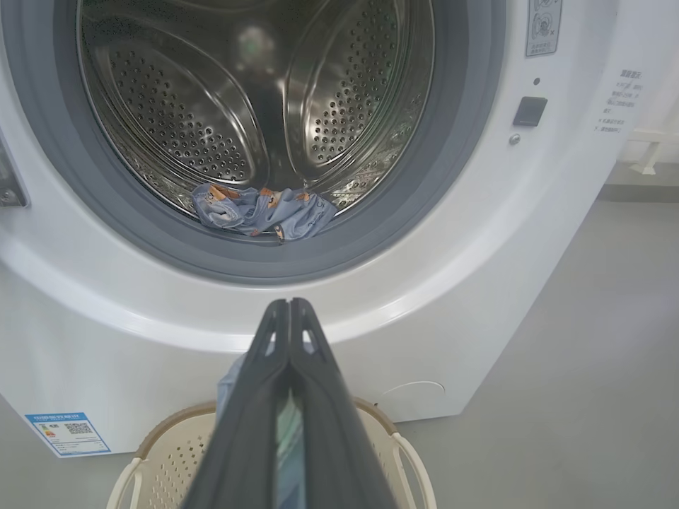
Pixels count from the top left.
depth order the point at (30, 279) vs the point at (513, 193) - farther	the point at (513, 193)
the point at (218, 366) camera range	34 centimeters
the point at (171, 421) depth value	35 centimeters
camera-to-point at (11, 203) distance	21 centimeters
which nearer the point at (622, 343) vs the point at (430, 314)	the point at (430, 314)
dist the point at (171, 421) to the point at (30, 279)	20 centimeters
